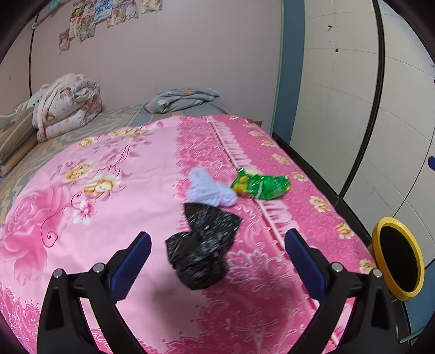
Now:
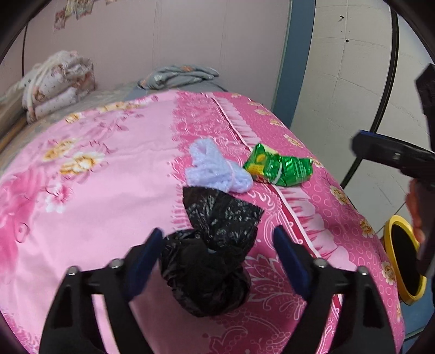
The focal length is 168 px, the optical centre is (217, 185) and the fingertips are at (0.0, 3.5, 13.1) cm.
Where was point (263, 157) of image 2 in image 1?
[245, 178]
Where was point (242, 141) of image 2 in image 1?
[234, 164]
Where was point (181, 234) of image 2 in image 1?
[182, 234]
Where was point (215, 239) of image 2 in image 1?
[205, 238]
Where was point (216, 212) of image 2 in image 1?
[208, 220]
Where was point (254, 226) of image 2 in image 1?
[232, 230]
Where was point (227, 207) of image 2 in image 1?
[216, 216]
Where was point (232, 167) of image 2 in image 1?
[221, 187]
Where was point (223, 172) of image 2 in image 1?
[213, 192]
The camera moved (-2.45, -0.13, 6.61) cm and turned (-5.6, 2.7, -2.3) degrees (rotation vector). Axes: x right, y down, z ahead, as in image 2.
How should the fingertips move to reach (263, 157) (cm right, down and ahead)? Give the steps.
Match in image 1: (245, 178)
Lens distortion: too large to triangulate
Estimated depth ≈ 20.3 cm
Right of the camera ≈ 5.8 cm
Down from the camera ≈ -3.4 cm
Offset = (right, down, depth) - fingertips = (5.8, -3.4, 20.3) - (0.0, 3.5, 13.1) = (5.8, -6.9, 7.2) cm
Would the fingertips close on that exact spot? no
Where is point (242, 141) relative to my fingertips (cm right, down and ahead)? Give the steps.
Match in image 1: (234, 164)
Lens distortion: small
With the camera's turn undone = (234, 164) rotated by (5.6, -2.7, 2.3) degrees = (227, 148)
Disparity in x = 227 - 242 = -15 px
Pixels from centre = 227 - 217 = 10 px
Depth = (focal length * move right - pixels from centre * move ahead) / disparity = (168 * (-2.45) - 10 * 6.61) / (-15) = (-411.6 - 66.1) / (-15) = -477.7 / (-15) = 31.8 cm
Right of the camera ≈ 5.0 cm
Down from the camera ≈ -8.6 cm
Offset = (right, down, depth) - fingertips = (5.0, -8.6, 31.8) - (0.0, 3.5, 13.1) = (5.0, -12.1, 18.7) cm
Would the fingertips close on that exact spot? no
